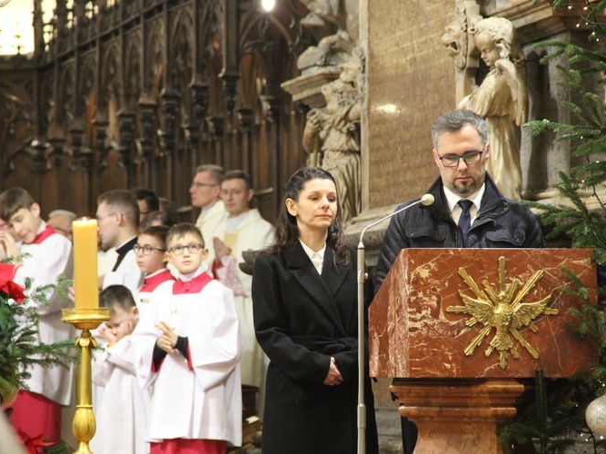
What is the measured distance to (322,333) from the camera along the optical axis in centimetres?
649

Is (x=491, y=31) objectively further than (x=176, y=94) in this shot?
No

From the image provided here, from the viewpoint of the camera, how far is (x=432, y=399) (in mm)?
5206

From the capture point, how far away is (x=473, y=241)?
6003mm

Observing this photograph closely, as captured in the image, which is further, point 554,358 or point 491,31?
point 491,31

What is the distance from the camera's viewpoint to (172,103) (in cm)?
1837

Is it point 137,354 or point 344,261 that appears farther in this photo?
point 137,354

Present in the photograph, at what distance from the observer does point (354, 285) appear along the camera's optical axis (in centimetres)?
658

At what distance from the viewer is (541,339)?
17.0 feet

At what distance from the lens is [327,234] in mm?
6773

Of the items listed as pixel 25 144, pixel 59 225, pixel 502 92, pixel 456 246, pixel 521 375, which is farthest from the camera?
pixel 25 144

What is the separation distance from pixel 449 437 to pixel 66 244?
7.39 meters

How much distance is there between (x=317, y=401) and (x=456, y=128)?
1.19 metres

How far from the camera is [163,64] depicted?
59.8ft

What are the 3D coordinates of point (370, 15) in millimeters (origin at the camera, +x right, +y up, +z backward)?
(444, 1395, -11578)

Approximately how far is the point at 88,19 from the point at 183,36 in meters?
3.92

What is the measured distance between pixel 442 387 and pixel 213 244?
8.36 m

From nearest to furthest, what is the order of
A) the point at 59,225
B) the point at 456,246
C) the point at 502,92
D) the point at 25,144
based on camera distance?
1. the point at 456,246
2. the point at 502,92
3. the point at 59,225
4. the point at 25,144

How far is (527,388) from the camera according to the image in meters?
5.41

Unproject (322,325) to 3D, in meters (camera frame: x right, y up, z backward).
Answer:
(0.07, -0.36, -6.47)

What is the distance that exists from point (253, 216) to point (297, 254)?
746cm

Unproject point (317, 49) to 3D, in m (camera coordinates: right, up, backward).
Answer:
(0.11, 1.32, -13.01)

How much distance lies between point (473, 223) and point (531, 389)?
77 centimetres
